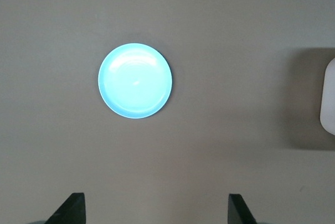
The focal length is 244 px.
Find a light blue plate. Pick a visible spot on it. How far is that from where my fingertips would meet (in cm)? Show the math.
Where the fingertips would meet: pixel (156, 207), depth ~ 16.4 cm
Light blue plate: pixel (135, 81), depth ~ 61.7 cm
Ahead = object depth - fingertip depth = 61.7 - 16.4 = 45.3 cm
Right of the fingertips ~ -8.1 cm
Down from the fingertips ~ -14.9 cm
Straight-line distance = sqrt(ahead**2 + right**2 + down**2) = sqrt(45.3**2 + (-8.1)**2 + (-14.9)**2) = 48.4 cm
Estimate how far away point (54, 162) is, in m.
0.665
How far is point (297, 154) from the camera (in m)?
0.633
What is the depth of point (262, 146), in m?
0.634
